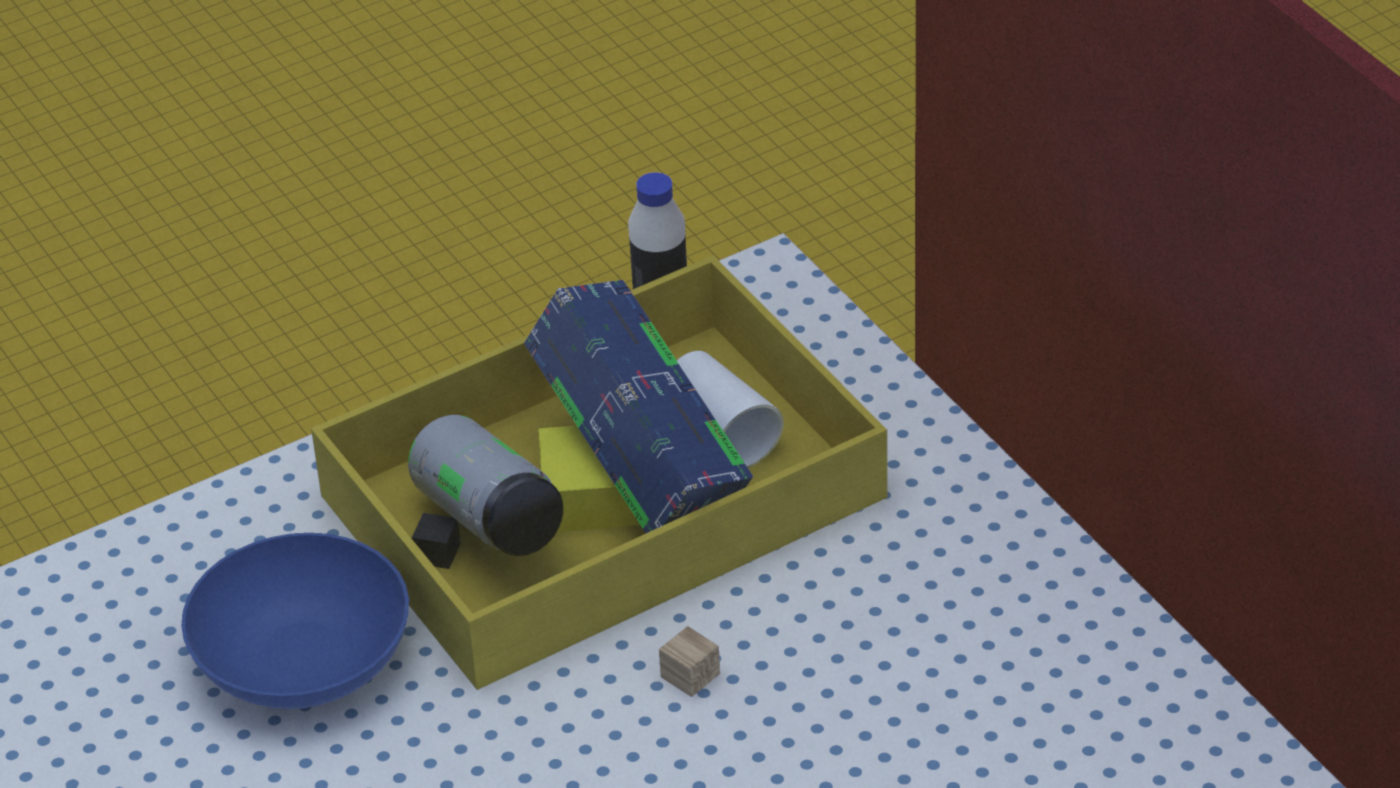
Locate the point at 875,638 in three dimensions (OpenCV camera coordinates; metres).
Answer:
(0.136, 0.189, 2.819)

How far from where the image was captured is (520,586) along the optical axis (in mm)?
2871

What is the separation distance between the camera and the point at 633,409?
2841mm

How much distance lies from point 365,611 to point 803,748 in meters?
0.368

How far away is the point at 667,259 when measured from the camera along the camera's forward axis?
305.7cm

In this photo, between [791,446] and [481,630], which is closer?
[481,630]

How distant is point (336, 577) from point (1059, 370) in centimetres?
68.7

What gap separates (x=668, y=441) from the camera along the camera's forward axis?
2.830m

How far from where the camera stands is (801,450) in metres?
2.975

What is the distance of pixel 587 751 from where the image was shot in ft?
8.999

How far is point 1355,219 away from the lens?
8.714ft

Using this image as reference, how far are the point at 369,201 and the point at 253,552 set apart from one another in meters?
1.476

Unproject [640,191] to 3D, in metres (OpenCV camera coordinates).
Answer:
(-0.049, -0.168, 3.023)

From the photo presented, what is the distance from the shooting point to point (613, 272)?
4171 millimetres

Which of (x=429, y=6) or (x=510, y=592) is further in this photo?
(x=429, y=6)

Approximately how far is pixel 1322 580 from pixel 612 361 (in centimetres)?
59.2
